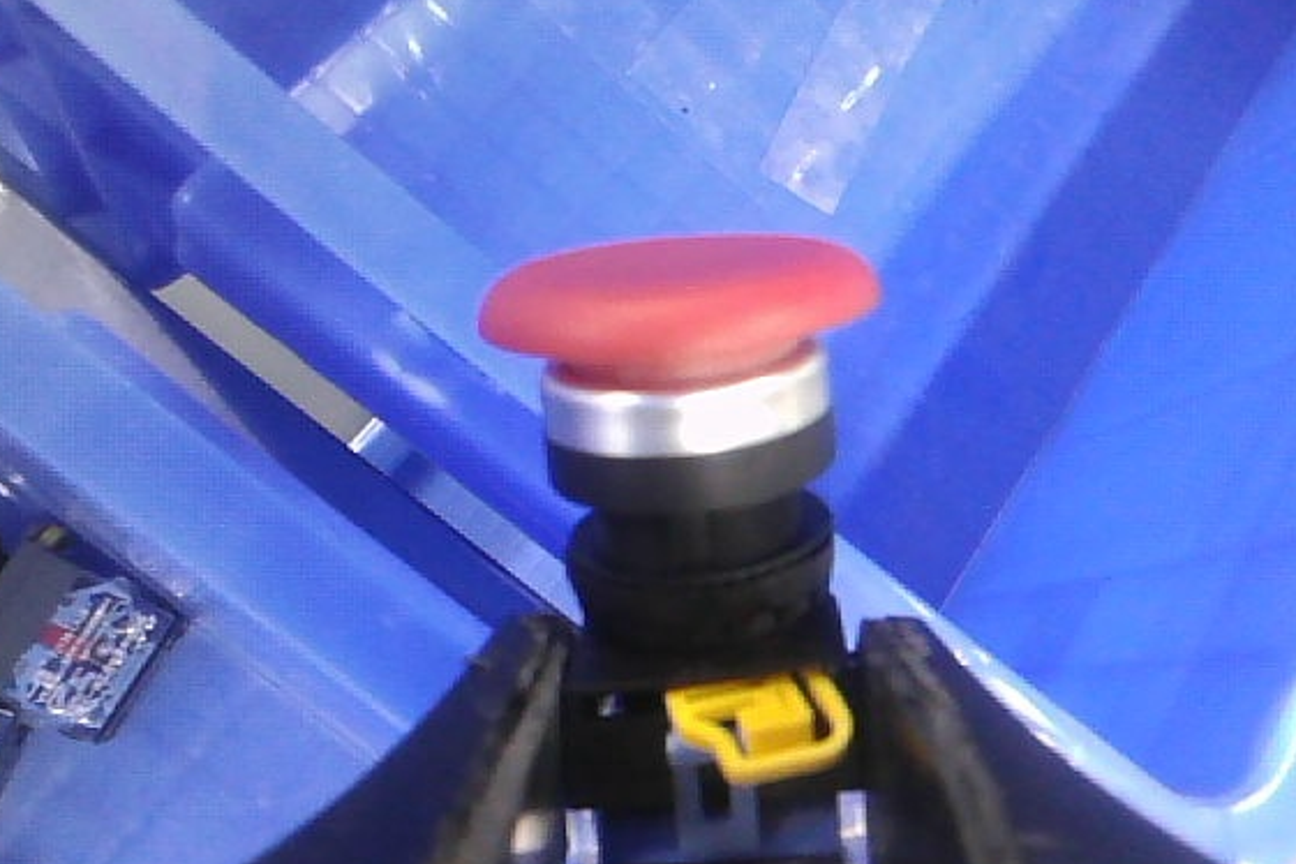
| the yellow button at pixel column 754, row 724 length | 1.5 centimeters |
